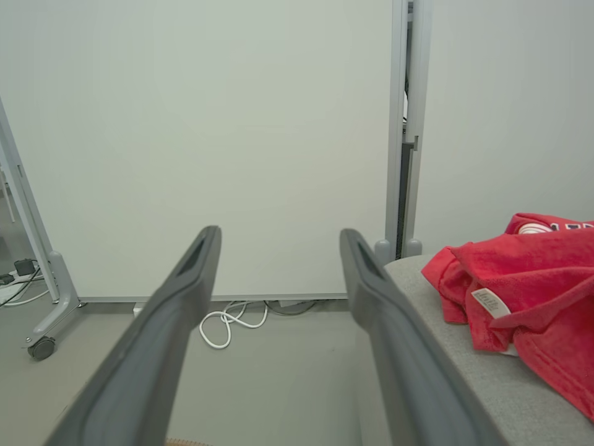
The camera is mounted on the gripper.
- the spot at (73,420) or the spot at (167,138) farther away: The spot at (167,138).
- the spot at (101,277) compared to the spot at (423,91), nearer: The spot at (423,91).
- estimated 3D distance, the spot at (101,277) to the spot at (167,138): 49.9 cm.
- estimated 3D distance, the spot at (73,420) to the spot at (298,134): 70.6 cm.
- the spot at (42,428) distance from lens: 59.7 cm.
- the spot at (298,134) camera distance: 71.1 cm.
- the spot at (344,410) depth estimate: 63.1 cm.
